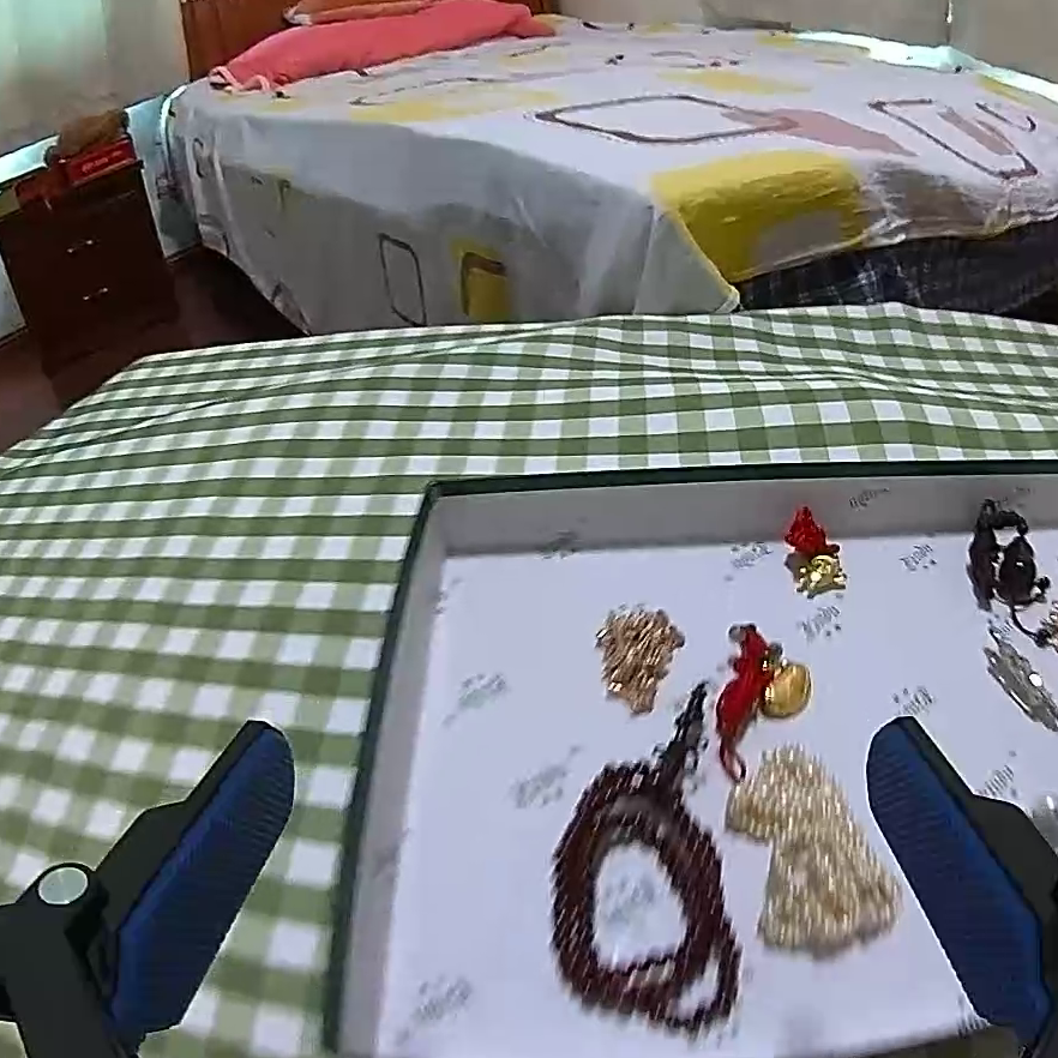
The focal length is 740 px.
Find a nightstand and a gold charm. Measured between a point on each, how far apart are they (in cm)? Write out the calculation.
Nightstand: at (85, 264), depth ≈ 155.3 cm
Gold charm: at (638, 643), depth ≈ 25.6 cm
Difference across the image ≈ 153.2 cm
Depth difference = 155.3 - 25.6 = 129.7 cm
Straight-line distance = sqrt(difference across the image^2 + depth difference^2) = sqrt(153.2^2 + 129.7^2) = 200.7 cm
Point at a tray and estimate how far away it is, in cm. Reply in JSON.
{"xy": [492, 714], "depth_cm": 24.1}
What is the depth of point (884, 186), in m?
0.575
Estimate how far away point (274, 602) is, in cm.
28.6
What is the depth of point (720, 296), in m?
0.486
